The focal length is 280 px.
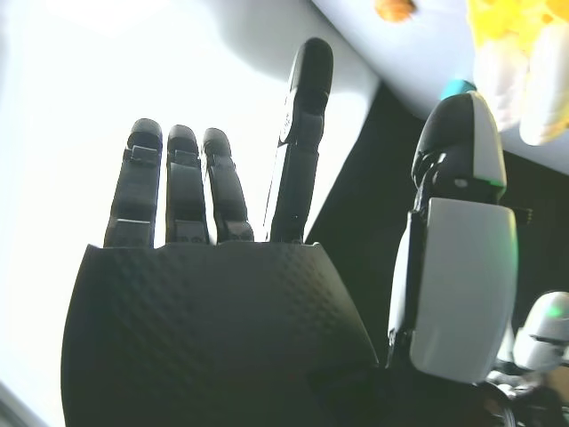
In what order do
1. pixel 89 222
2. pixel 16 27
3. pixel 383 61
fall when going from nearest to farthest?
pixel 16 27 → pixel 89 222 → pixel 383 61

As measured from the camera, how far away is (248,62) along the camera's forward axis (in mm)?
346

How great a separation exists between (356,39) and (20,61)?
1.315ft

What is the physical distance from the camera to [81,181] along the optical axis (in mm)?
290

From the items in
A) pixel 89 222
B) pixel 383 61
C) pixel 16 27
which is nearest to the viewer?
pixel 16 27

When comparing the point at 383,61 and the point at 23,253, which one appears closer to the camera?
the point at 23,253

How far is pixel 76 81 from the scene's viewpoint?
259 millimetres

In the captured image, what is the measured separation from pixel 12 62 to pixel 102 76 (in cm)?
6.9

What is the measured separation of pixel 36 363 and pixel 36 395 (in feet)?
0.11

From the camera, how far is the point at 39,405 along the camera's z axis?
29.4 cm

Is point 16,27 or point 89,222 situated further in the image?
point 89,222

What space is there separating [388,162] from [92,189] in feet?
2.01

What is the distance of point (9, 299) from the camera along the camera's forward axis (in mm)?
280

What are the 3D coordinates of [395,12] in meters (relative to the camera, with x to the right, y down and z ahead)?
(0.107, -0.208, 0.271)

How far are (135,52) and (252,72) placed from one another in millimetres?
136

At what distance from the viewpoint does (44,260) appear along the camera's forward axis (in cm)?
29.1

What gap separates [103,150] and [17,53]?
0.10 metres

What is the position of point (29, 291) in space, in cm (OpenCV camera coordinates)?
(-27.6, 7.5, 28.9)

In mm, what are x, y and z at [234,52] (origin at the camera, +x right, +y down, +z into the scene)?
(-63, -203, 331)

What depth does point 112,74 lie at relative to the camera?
0.896 feet

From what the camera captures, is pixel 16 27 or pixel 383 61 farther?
pixel 383 61

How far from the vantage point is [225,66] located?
331 millimetres

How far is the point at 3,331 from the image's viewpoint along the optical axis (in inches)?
11.09
